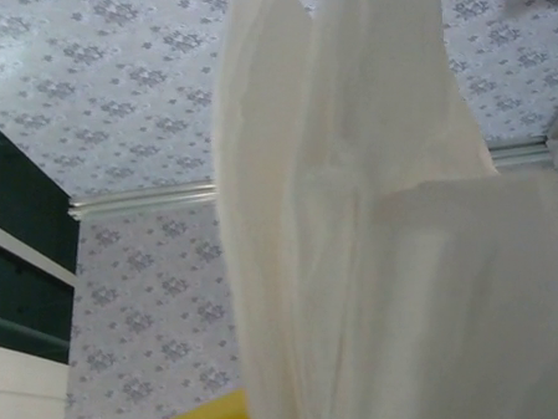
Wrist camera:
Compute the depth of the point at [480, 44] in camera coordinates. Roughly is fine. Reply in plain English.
The point at [480, 44] appears at a camera distance of 69cm.

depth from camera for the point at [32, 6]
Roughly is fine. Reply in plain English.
The depth of the point at [32, 6] is 59cm.

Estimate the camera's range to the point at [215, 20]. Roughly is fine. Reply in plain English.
The camera is separated from the point at [215, 20] by 62cm.

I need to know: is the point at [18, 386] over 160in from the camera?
no

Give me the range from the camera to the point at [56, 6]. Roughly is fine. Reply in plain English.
From the lens, the point at [56, 6] is about 59cm away.

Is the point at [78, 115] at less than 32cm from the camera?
no

